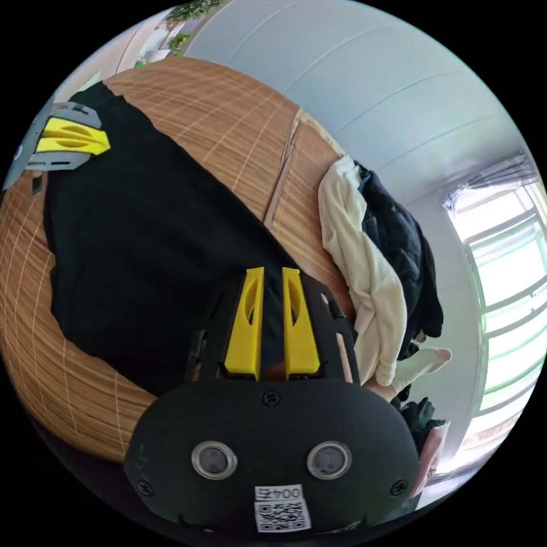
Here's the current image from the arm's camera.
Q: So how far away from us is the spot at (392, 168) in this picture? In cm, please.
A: Approximately 128.8cm
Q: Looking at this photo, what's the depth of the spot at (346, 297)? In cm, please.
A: Approximately 41.3cm
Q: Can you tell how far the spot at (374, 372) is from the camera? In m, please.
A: Approximately 0.348m
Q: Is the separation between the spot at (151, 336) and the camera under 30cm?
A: Yes
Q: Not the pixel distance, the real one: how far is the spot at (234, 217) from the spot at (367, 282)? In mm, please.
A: Approximately 340mm
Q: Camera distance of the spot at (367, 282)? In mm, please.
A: Approximately 364mm
